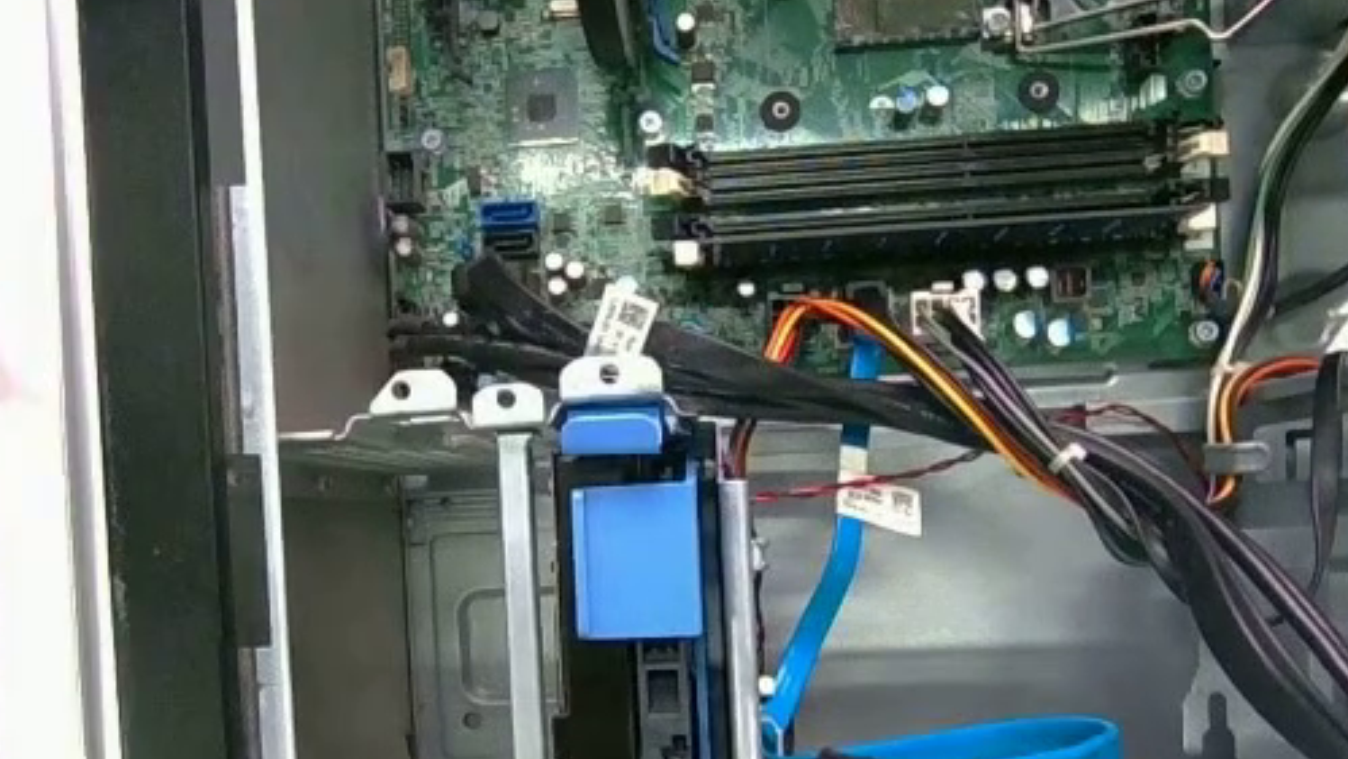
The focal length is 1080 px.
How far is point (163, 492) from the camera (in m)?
0.174
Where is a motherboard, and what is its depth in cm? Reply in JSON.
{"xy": [730, 87], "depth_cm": 32.2}
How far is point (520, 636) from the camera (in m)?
0.189
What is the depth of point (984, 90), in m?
0.316
